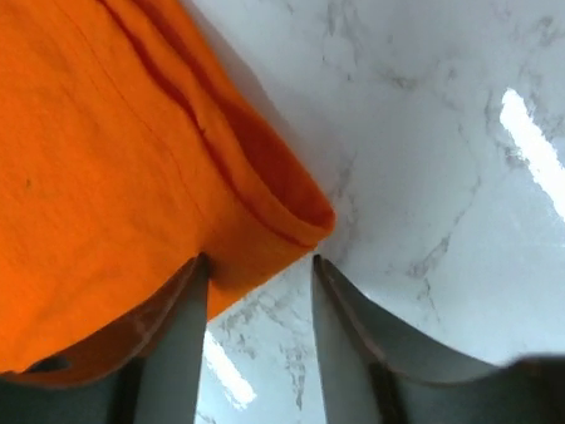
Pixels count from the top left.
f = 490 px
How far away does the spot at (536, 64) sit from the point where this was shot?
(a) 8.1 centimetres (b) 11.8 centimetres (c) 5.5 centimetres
b
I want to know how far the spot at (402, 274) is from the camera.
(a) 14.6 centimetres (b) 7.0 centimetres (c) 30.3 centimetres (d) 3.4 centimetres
a
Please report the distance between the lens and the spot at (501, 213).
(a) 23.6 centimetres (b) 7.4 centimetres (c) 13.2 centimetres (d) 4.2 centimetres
c
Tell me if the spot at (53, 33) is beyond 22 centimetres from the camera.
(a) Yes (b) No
b
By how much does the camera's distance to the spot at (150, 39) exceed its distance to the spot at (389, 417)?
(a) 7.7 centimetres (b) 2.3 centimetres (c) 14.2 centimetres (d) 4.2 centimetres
a
